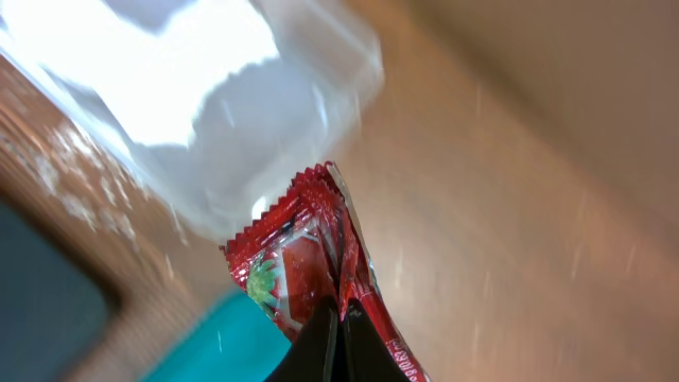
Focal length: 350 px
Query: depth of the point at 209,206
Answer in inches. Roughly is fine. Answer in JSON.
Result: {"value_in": 12}
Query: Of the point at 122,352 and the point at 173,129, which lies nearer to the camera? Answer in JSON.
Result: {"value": "point at 122,352"}
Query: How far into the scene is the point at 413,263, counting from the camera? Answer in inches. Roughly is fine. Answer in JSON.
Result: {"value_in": 13}
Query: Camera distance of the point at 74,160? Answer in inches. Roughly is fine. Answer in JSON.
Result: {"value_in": 12}
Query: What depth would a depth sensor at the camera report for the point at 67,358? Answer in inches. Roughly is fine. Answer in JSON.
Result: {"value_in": 11}
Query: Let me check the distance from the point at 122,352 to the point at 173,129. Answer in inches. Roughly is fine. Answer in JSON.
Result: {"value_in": 8}
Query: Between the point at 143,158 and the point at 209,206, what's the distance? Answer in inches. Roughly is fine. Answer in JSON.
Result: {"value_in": 3}
